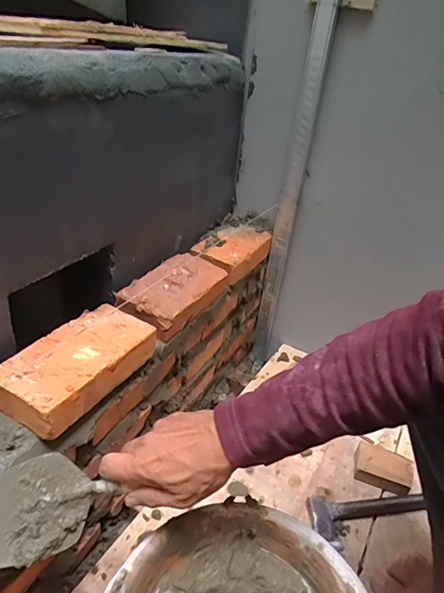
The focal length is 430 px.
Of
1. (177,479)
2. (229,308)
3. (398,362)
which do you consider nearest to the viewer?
(398,362)

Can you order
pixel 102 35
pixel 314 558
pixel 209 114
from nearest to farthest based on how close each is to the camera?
pixel 314 558 < pixel 102 35 < pixel 209 114

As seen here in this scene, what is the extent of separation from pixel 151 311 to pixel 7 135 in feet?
0.933

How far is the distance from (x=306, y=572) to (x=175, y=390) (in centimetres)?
33.4

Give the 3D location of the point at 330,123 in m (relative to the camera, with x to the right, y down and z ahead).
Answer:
(0.214, -0.340, 0.838)

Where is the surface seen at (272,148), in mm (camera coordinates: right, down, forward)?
(96, -280, 809)

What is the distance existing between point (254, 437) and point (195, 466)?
0.061 m

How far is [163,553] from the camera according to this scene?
1.442 ft

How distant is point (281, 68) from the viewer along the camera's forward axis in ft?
2.402

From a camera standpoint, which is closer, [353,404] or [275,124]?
[353,404]

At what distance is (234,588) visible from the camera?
44.8 cm

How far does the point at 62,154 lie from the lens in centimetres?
47.4

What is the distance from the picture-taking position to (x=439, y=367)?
0.323 meters

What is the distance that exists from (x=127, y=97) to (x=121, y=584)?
21.01 inches

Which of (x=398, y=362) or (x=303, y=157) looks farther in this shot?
(x=303, y=157)

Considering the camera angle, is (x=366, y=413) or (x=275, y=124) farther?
(x=275, y=124)

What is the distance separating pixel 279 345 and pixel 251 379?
152 millimetres

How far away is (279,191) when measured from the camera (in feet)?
2.738

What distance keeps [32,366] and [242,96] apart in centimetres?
60.2

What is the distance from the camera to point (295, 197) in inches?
32.19

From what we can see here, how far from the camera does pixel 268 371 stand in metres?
0.925

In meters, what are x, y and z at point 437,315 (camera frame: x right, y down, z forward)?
(0.166, 0.015, 0.327)

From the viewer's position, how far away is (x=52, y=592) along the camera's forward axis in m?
0.529
